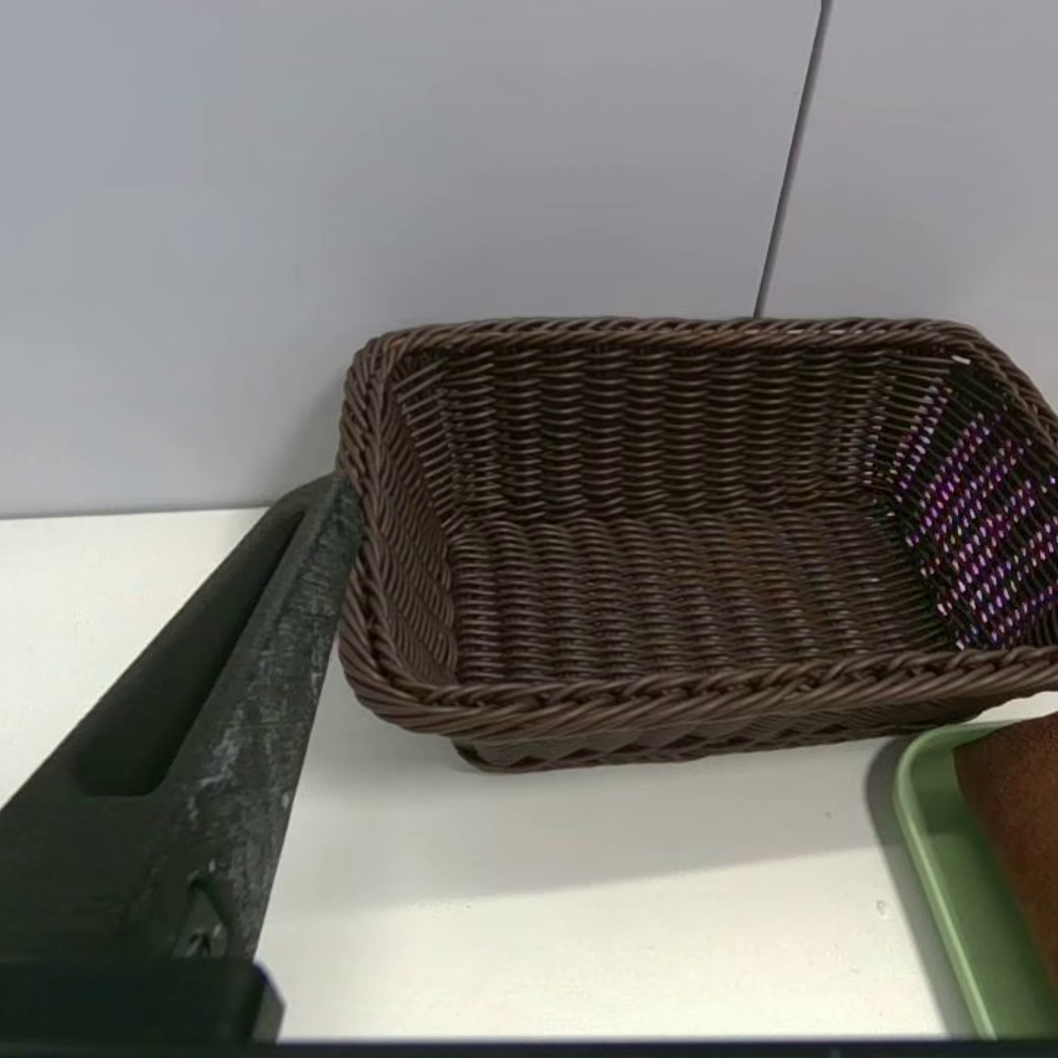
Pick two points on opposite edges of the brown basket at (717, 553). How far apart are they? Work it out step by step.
Real size ~ 18.8 cm
Edge pixels: (703, 322), (731, 750)
Apparent size = sqrt((731 - 703)**2 + (750 - 322)**2) = 429 px
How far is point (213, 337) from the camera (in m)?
0.403
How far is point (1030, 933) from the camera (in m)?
0.353
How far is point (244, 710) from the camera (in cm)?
8.1
